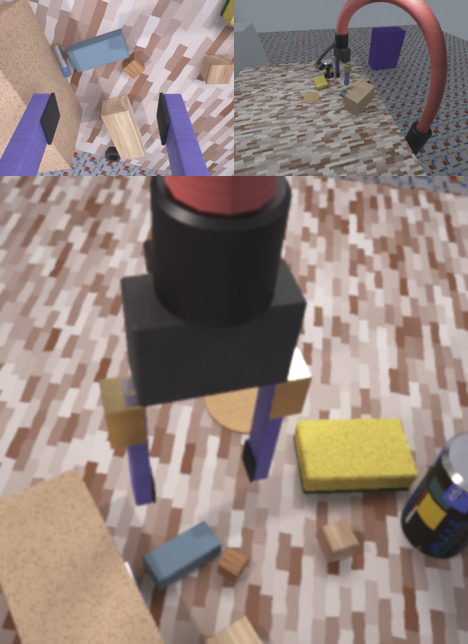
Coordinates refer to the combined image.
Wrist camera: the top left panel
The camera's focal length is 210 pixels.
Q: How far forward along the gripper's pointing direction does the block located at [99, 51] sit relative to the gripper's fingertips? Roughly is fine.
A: The block located at [99, 51] is 10cm ahead.
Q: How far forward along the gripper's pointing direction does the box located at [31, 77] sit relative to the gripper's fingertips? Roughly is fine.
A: The box located at [31, 77] is 5cm ahead.
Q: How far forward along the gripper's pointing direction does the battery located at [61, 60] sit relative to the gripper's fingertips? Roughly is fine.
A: The battery located at [61, 60] is 11cm ahead.
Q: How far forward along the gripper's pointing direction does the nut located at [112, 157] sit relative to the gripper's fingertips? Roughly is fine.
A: The nut located at [112, 157] is 10cm ahead.
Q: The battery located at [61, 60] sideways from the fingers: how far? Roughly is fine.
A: For the battery located at [61, 60]: 6cm to the left.
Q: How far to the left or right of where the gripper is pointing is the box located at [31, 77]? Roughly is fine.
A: 8cm to the left, approximately.
